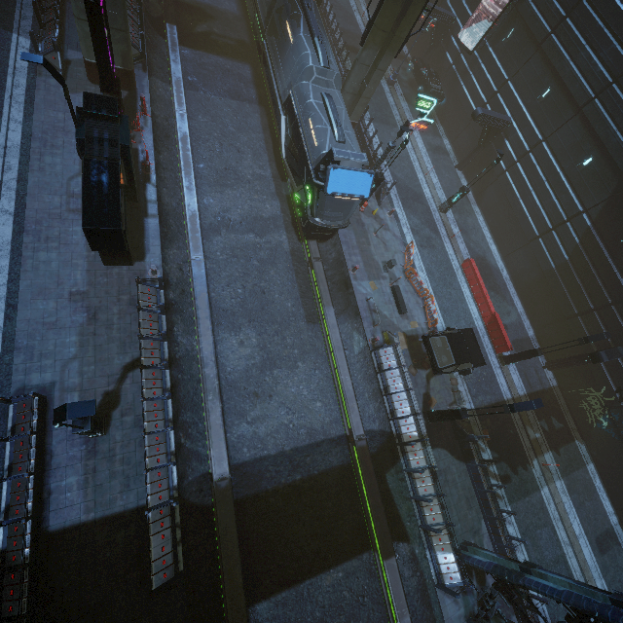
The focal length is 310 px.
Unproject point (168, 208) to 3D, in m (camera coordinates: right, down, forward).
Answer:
(-7.49, -5.39, 16.36)

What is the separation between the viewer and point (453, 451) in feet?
54.8

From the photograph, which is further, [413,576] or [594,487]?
[594,487]

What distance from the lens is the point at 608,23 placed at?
18.3 meters

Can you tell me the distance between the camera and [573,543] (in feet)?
57.3

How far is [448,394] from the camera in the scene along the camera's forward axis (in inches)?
708

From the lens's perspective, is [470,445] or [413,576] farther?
[470,445]

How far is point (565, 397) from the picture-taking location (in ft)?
71.5

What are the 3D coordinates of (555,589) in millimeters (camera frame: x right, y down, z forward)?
(8293, 9452, 10594)

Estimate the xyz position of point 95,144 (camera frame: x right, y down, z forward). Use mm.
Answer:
(-7976, -6176, 11523)

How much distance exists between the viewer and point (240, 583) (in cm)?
1154

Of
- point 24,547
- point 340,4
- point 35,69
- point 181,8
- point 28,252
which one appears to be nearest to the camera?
point 24,547

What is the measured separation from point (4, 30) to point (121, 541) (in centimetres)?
2429

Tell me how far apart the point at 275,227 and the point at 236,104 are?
10009 mm

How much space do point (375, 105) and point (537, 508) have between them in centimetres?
3060

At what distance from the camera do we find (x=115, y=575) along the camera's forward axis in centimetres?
1011

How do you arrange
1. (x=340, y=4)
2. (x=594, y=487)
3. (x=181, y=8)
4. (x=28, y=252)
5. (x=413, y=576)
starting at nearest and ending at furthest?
1. (x=28, y=252)
2. (x=413, y=576)
3. (x=594, y=487)
4. (x=181, y=8)
5. (x=340, y=4)

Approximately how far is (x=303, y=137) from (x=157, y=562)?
18.8 metres

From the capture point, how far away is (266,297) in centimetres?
1705

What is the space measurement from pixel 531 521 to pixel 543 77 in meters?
28.4

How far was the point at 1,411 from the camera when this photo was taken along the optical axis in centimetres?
1051

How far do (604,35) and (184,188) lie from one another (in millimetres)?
26173

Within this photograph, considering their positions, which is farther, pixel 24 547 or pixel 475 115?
pixel 475 115
